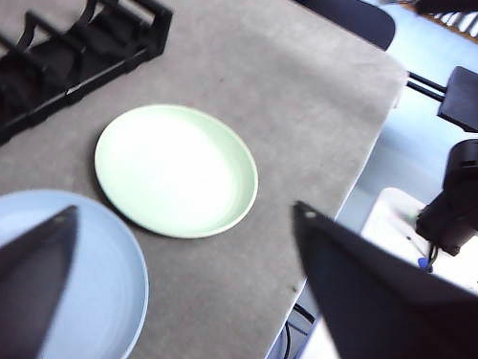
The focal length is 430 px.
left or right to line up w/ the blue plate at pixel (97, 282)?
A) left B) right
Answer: A) left
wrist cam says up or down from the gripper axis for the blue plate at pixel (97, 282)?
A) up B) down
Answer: B) down
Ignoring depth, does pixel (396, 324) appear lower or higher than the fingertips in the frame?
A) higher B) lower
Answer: B) lower
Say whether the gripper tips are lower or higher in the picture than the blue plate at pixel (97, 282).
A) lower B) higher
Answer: B) higher
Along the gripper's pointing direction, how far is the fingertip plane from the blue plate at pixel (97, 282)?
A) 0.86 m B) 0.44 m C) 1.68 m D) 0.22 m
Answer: D) 0.22 m
